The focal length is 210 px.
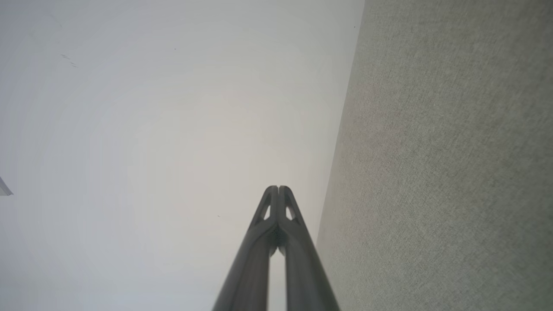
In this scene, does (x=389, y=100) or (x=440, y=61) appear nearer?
(x=440, y=61)

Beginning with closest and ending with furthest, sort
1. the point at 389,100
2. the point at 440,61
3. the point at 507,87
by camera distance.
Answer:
the point at 507,87 → the point at 440,61 → the point at 389,100

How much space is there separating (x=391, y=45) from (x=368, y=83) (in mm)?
55

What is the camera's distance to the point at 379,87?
0.23 metres

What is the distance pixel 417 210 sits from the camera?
6.74 inches

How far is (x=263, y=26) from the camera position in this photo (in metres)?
0.45

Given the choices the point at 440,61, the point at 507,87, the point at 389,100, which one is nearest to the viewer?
the point at 507,87

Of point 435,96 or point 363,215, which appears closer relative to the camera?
point 435,96

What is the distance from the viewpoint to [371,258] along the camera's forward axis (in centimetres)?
24.5

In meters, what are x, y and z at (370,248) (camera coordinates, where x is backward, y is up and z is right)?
(-0.248, -0.110, 0.111)

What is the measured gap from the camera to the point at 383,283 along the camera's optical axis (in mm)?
220

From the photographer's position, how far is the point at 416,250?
17.3 centimetres

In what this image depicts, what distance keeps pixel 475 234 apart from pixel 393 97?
13.4 cm

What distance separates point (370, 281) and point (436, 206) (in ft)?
0.49

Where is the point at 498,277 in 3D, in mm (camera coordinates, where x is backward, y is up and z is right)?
(-110, -68, 124)

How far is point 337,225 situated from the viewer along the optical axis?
0.38 m

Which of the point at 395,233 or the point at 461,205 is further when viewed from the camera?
the point at 395,233

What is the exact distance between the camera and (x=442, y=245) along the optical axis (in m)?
0.15

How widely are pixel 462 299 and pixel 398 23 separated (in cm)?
23.2

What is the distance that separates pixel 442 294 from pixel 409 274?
0.114 feet

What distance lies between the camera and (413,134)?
6.93 inches

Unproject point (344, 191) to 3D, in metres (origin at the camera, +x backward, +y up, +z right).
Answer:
(-0.345, -0.060, 0.110)

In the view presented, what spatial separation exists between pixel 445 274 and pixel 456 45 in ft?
0.52
